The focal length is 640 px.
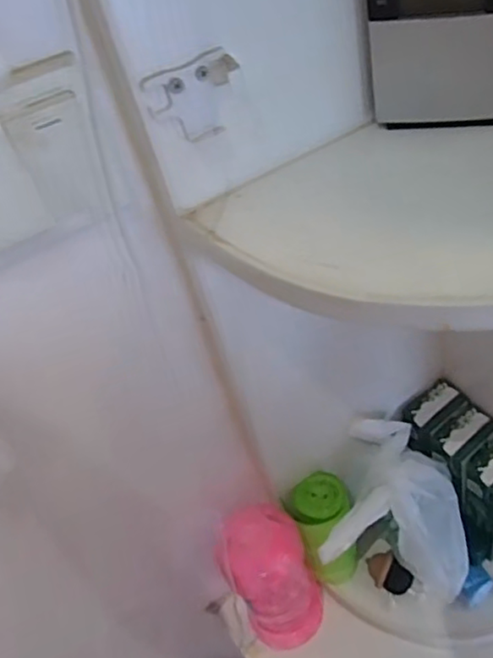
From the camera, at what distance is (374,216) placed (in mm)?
363

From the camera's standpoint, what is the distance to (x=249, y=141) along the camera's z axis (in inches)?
13.91

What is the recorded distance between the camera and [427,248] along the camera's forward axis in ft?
1.094

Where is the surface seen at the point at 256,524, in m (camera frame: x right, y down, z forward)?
(0.013, 0.156, 0.544)

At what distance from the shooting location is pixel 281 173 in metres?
0.381

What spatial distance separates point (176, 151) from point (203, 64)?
0.152 ft

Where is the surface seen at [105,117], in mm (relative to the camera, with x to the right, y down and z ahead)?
(-69, -109, 328)

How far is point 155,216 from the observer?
14.85 inches

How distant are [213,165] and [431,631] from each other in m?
0.489

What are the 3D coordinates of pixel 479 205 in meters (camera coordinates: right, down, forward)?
(0.133, -0.072, 0.343)

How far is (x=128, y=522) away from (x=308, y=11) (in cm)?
41.2

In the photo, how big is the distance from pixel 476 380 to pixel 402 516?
0.147 metres

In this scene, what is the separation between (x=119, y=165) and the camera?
0.348 meters

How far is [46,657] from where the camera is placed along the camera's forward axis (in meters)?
0.584

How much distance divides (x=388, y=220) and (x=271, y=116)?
0.088 m

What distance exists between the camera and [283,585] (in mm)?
587

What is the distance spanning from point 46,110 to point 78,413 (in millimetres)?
214

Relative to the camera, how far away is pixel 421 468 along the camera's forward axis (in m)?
0.567
